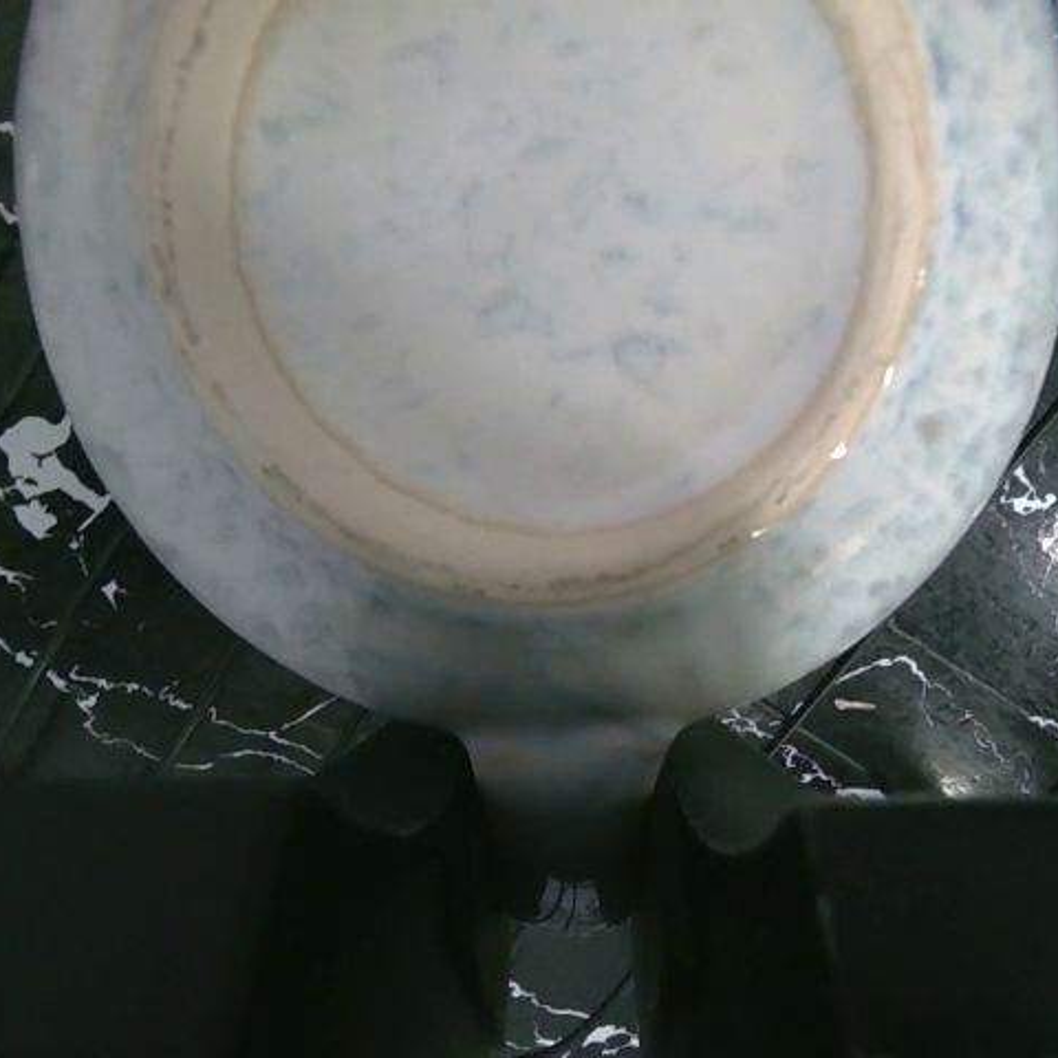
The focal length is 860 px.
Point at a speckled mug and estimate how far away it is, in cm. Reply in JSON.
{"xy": [549, 362], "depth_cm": 6.5}
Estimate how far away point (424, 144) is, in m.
0.062
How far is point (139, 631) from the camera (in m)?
0.183
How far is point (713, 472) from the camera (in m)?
0.068
